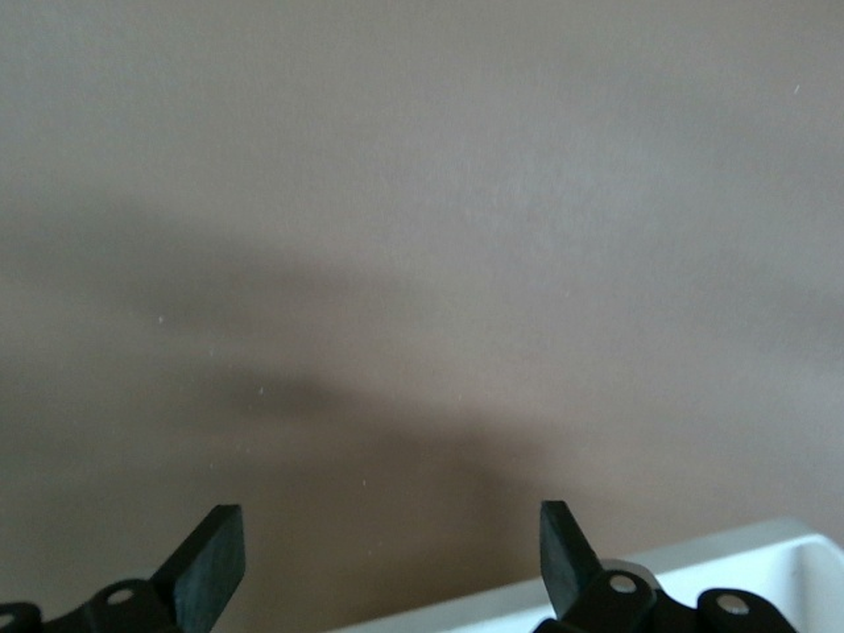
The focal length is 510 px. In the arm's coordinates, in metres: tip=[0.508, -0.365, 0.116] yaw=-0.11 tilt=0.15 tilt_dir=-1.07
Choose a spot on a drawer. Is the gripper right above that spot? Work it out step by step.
Drawer: pixel (739, 567)
Spot straight below the gripper: (388, 388)
Error right in the picture ≈ 0.164 m
Error up in the picture ≈ -0.075 m
Picture right, in the arm's axes = (cos(yaw), sin(yaw)) = (cos(-0.11), sin(-0.11)) = (0.994, -0.110)
Picture up, in the arm's axes = (-sin(yaw), cos(yaw)) = (0.110, 0.994)
Move = error right × picture right + error up × picture up = 0.164 × (0.994, -0.110) + (-0.075) × (0.110, 0.994) = (0.155, -0.093) m
New position = tip + move = (0.508, -0.365) + (0.155, -0.093) = (0.663, -0.458) m
Length of the move = √(0.155² + (-0.093)²) = 0.181 m
Lined up (within 0.02 m)? 0.181 ≥ 0.02, so no
